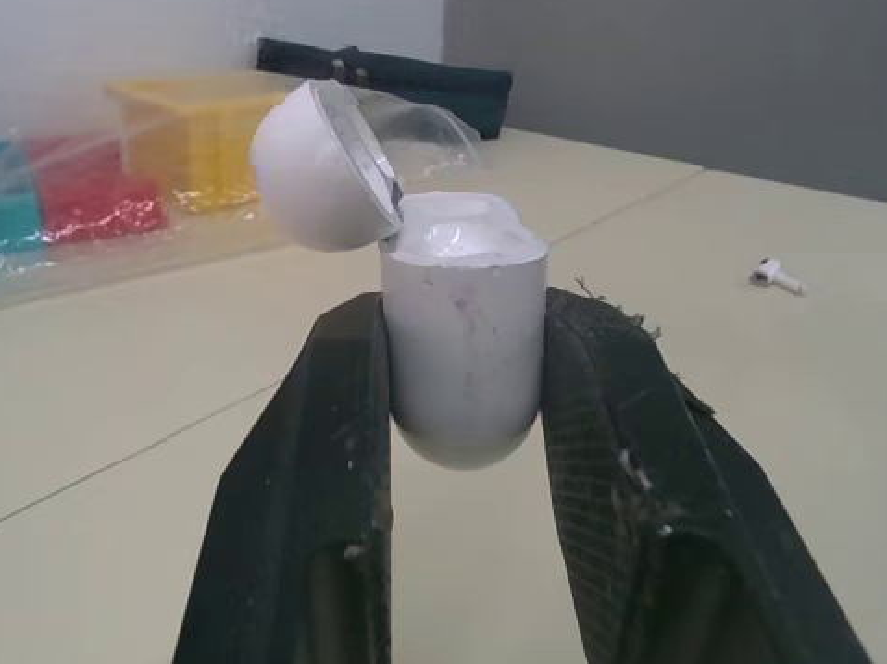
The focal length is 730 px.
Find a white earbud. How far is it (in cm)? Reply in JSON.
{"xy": [767, 272], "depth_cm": 40.5}
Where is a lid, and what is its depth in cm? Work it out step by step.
Location: (326, 184)
Endpoints: (284, 101), (357, 246)
Apparent size = sqrt((357 - 284)**2 + (246 - 101)**2) = 162 px
Real size ~ 1.9 cm
Depth = focal length * real size / apparent size = 730 * 1.9 / 162 = 8.6 cm
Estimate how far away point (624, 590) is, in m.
0.063
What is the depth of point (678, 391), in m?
0.070
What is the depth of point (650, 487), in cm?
6.1
